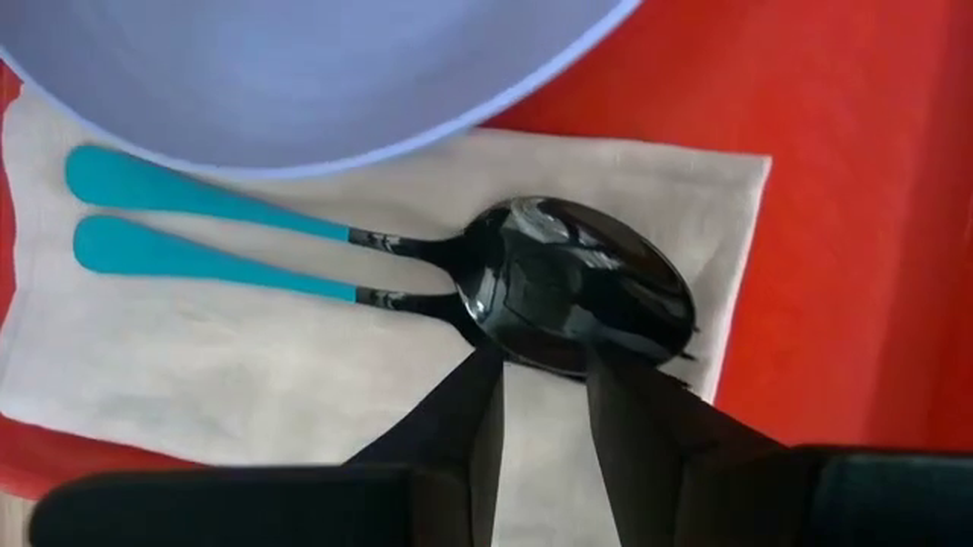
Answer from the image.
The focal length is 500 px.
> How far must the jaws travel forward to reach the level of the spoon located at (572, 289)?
1.4 cm.
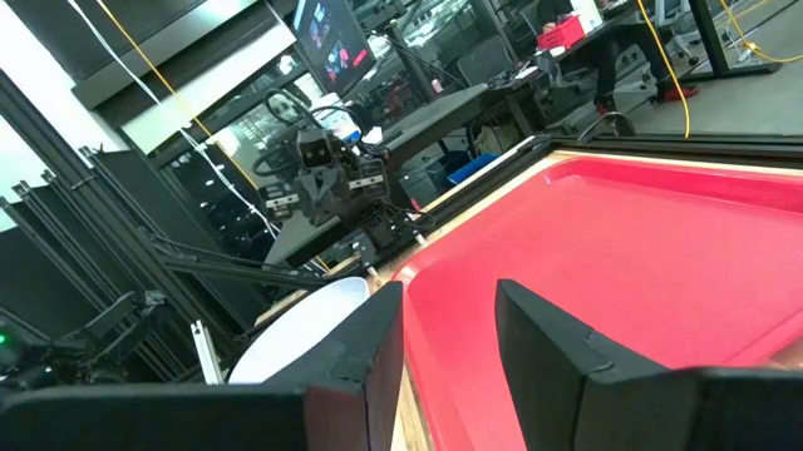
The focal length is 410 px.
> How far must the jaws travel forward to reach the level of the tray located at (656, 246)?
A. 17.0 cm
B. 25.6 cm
B
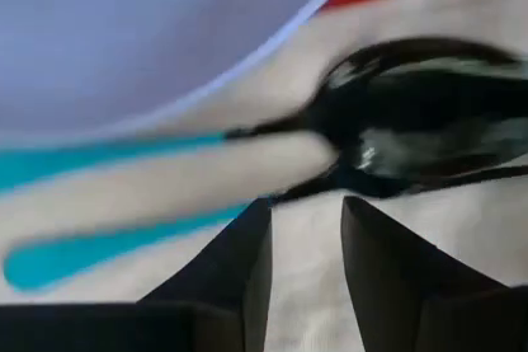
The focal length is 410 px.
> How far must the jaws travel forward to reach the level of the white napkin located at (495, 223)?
1.9 cm.
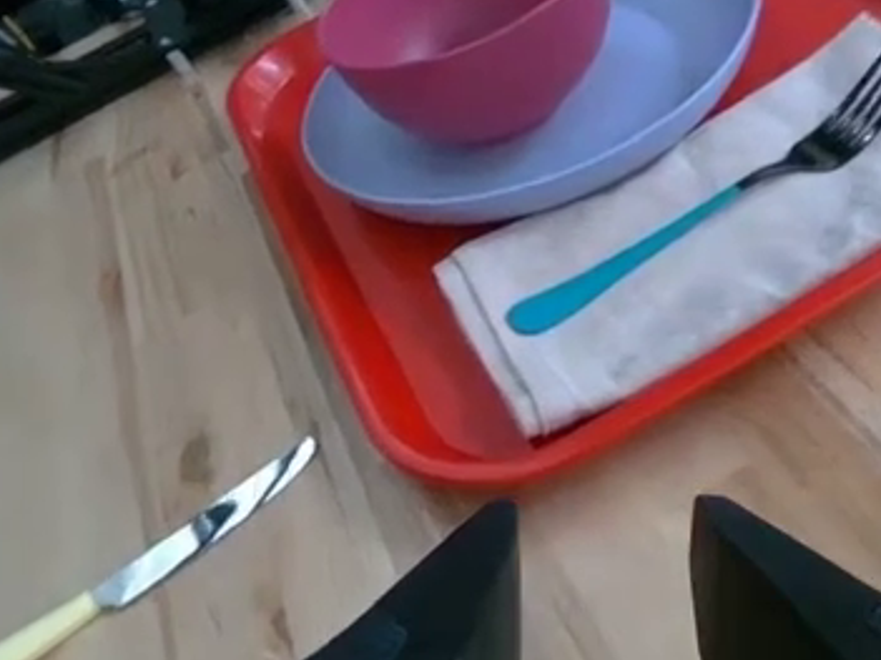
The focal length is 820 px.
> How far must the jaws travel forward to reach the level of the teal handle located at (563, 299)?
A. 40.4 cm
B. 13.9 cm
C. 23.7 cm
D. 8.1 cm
C
